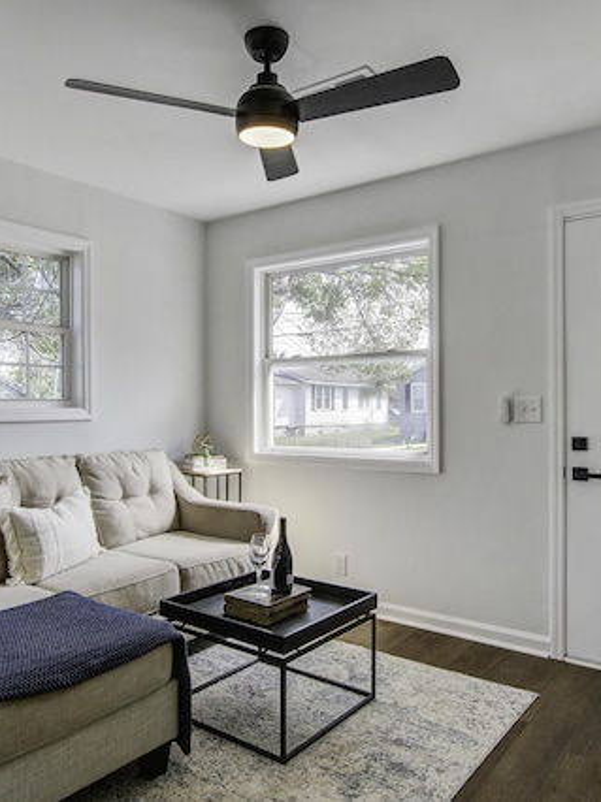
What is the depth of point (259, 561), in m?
2.680
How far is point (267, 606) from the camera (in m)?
2.424
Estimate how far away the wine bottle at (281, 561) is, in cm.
255.1
